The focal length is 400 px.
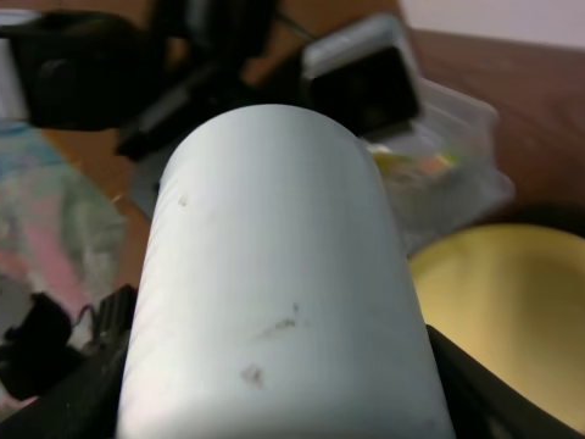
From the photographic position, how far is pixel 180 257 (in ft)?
0.274

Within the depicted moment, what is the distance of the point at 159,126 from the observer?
0.167 m

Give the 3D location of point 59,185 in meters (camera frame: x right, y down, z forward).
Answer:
(-0.633, -0.091, 1.034)

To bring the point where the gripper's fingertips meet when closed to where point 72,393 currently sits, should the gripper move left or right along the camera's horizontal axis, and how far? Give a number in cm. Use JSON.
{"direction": "left", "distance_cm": 3.0}

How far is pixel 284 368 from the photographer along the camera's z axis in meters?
0.065

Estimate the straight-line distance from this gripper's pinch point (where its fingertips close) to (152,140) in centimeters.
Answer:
11.7

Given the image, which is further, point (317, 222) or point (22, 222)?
point (22, 222)

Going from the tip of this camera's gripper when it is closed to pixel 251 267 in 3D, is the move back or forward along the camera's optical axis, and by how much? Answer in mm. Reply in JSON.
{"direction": "back", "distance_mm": 18}

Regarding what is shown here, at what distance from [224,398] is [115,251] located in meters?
1.190

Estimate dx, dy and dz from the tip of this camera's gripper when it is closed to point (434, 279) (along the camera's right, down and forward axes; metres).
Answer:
(0.140, 0.023, 0.290)

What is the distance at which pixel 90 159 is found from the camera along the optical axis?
96.1cm

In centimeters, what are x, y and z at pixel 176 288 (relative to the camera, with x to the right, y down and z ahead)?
(-2.4, 1.4, 7.9)

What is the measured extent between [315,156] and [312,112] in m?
0.019

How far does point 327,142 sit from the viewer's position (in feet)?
0.344

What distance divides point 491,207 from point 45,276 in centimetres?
114.0

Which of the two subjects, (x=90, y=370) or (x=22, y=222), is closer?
(x=90, y=370)

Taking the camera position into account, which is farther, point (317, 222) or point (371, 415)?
point (317, 222)

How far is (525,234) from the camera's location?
0.364m

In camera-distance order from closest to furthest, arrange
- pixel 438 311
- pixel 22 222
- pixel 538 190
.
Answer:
pixel 438 311, pixel 538 190, pixel 22 222

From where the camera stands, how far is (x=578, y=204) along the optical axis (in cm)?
37.4

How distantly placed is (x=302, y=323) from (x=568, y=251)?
1.146 feet

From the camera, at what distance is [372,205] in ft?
0.326

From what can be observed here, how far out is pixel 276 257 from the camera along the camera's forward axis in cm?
7.8

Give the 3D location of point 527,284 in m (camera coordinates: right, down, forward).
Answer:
(0.196, 0.055, 0.341)

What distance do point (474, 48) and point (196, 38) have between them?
0.639 meters

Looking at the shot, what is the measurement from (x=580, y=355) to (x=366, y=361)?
11.51 inches

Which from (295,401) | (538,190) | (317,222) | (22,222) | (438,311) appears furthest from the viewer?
(22,222)
